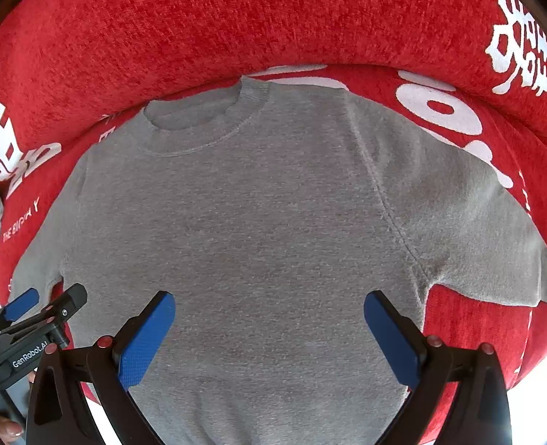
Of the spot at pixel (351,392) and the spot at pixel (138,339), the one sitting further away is the spot at pixel (351,392).
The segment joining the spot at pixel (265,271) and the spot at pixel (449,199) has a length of 170 mm.
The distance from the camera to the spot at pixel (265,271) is 166 mm.
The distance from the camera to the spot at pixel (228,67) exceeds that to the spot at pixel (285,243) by 29 mm.
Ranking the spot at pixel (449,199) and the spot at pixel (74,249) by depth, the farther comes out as the spot at pixel (74,249).
